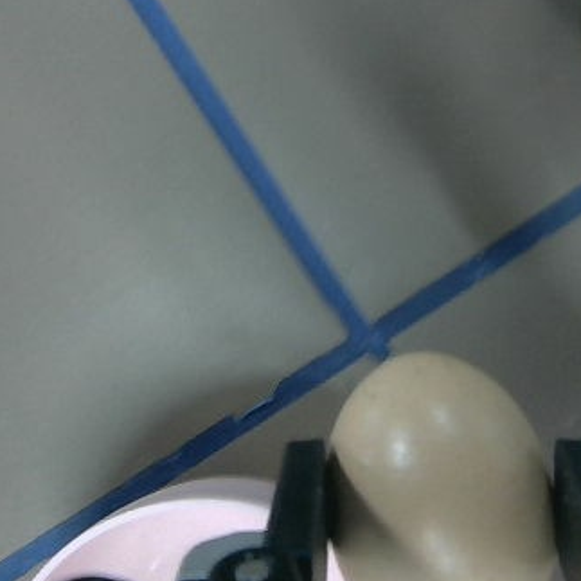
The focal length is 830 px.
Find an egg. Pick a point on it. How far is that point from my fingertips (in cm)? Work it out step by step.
Where the fingertips would meet: pixel (437, 493), depth ~ 16.0 cm
Egg: pixel (443, 533), depth ~ 14.2 cm
Ahead = object depth - fingertip depth = 14.2 - 16.0 = -1.8 cm
Right of the fingertips ~ 0.0 cm
Down from the fingertips ~ 0.0 cm
Distance = sqrt(ahead**2 + right**2 + down**2) = sqrt((-1.8)**2 + 0.0**2 + 0.0**2) = 1.8 cm
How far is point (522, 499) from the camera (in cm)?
14.8
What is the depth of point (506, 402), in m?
0.159
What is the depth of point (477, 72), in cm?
33.2
